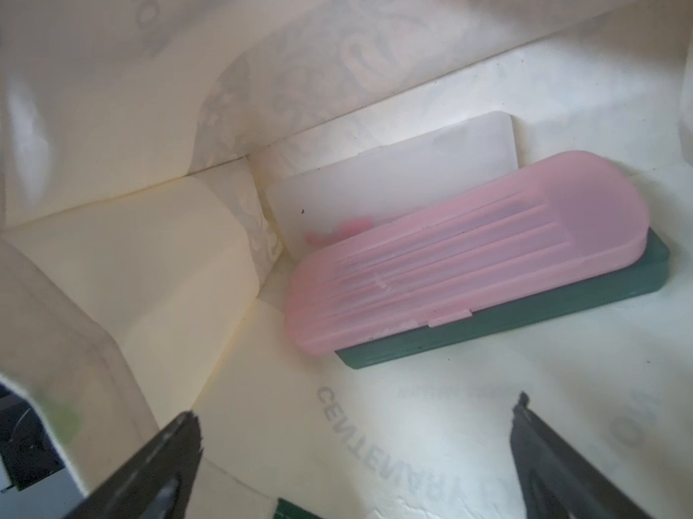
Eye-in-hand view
side offset from the jaws to the green case at <639, 280>: right: 0.152 m
wrist-cam gripper alignment to the pink case at <550, 226>: right: 0.114 m / up: 0.007 m
the pink case at <550, 226> forward distance from tips along the approach axis: 0.116 m
TCP approach distance the green case at <639, 280>: 0.089 m
